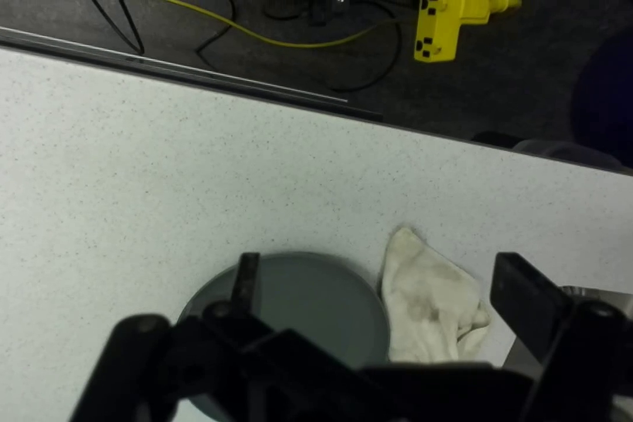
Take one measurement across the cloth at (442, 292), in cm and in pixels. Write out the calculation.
Physical size ≈ 11.3 cm
Edges: (383, 297), (478, 290)
Size in pixels = √((478 − 383)² + (297 − 290)²) = 95 px
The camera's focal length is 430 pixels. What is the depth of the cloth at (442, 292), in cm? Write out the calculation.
Depth = focal length × physical size / size in pixels = 430 × 11.3 / 95 = 51.1 cm
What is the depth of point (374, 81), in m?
1.288
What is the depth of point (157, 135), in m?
0.424
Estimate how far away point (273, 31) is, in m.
1.197
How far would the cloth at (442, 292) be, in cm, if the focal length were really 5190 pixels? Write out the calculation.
Depth = focal length × physical size / size in pixels = 5190 × 11.3 / 95 = 617.3 cm
